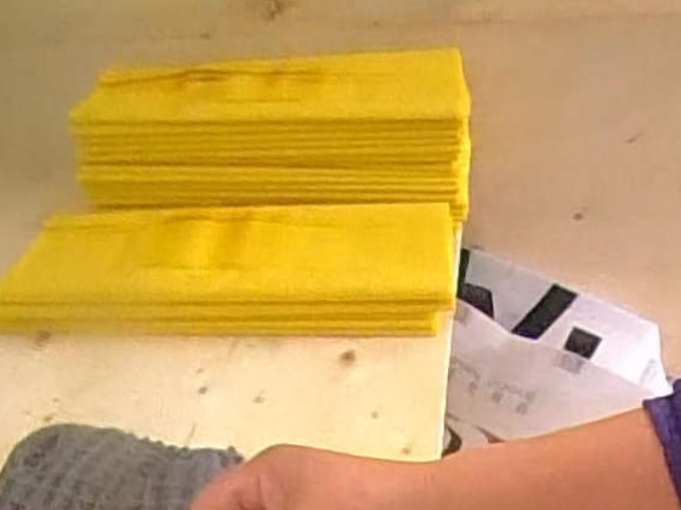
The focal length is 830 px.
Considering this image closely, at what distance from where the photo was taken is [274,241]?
2.319 feet

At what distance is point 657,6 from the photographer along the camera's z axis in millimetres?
846

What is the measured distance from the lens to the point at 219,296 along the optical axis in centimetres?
65.6

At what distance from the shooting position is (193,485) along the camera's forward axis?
19.28 inches

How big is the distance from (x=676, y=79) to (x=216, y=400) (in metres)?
0.572

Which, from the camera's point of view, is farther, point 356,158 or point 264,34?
point 264,34

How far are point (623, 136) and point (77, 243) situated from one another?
569 mm

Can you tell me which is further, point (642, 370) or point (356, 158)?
point (642, 370)

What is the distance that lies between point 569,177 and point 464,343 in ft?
0.711

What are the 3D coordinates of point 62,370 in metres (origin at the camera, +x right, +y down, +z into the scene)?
(-0.216, 0.090, 0.644)

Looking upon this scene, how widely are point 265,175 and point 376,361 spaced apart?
256 millimetres

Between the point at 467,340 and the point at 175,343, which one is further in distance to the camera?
the point at 467,340

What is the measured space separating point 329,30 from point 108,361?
46.4cm

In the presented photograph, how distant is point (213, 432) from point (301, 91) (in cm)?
36.7

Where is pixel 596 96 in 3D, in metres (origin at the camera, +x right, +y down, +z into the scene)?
(0.267, -0.165, 0.875)

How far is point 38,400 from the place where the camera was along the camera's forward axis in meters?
0.624

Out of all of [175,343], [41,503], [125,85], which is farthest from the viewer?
[125,85]

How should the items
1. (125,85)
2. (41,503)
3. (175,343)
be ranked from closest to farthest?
(41,503), (175,343), (125,85)

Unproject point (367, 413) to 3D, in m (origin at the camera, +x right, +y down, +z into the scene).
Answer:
(0.018, 0.110, 0.580)

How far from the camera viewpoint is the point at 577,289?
37.65 inches

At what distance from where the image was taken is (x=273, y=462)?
1.274ft

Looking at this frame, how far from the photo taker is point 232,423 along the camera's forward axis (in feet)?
1.902

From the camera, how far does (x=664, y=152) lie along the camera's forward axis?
894 millimetres
